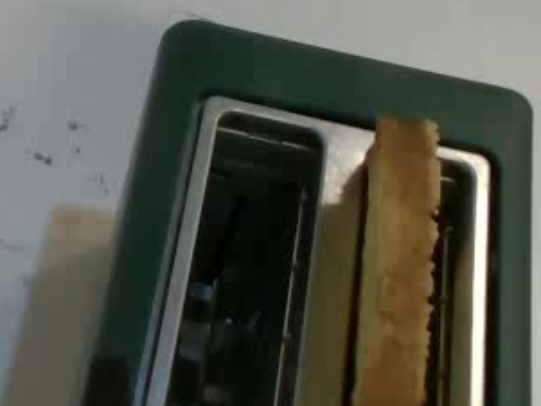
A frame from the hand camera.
What's the depth of the surface at (238, 243) in this frame? 40.3cm.
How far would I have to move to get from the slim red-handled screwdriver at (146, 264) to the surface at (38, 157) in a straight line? Can't see any slim red-handled screwdriver.
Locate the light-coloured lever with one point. Light-coloured lever not found.
Tell me how far into the scene the toaster at (311, 72) sits, measured from the camera. 35.3cm.
